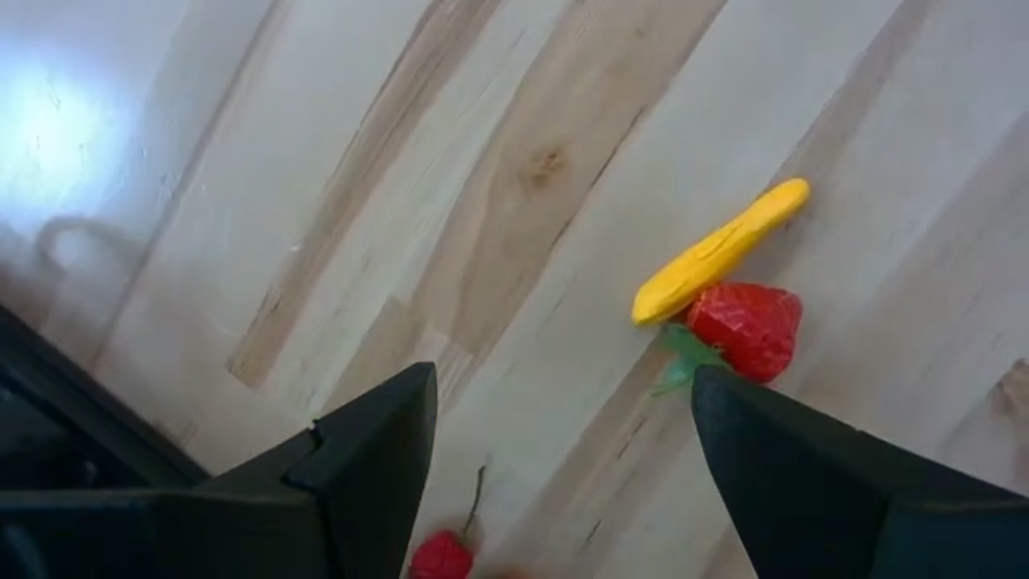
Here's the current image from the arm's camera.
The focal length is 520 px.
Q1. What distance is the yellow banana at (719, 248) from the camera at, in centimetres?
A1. Somewhere near 16.2 cm.

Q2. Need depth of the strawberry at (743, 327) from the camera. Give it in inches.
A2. Depth: 5.9 in.

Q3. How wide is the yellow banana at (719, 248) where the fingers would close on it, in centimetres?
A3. Somewhere near 1.3 cm.

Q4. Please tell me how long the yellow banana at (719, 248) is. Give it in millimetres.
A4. Approximately 67 mm.

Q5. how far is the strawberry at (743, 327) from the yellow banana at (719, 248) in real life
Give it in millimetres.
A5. Close to 27 mm.

